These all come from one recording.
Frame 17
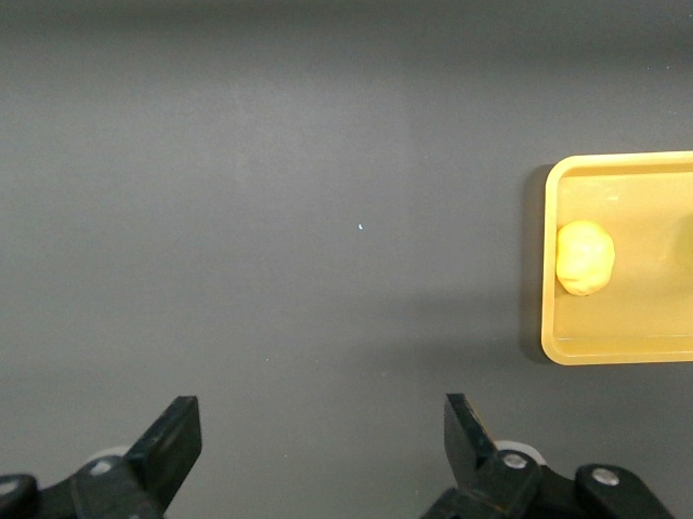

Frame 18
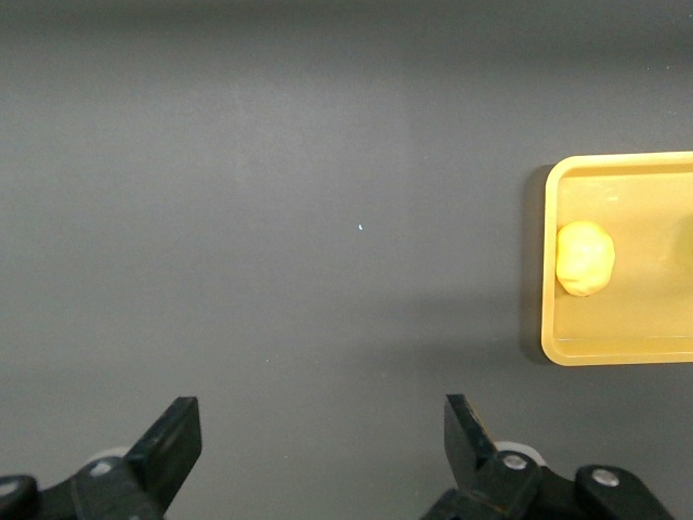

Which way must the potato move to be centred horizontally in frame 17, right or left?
left

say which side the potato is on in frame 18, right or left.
right

